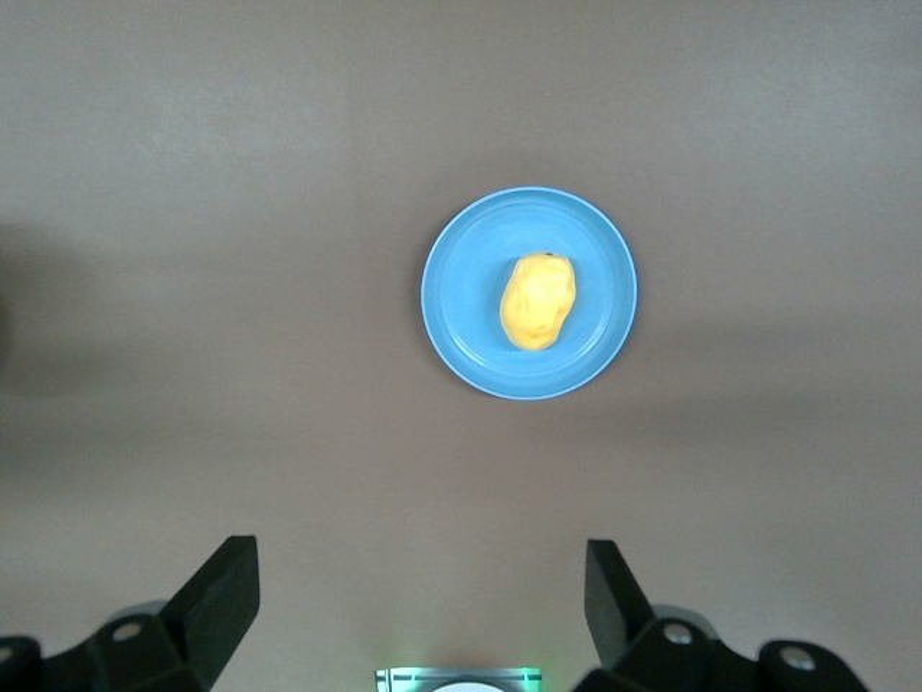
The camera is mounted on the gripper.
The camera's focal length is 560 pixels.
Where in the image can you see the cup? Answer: Not visible.
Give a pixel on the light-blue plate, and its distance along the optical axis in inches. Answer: x=461, y=302, 20.9 inches
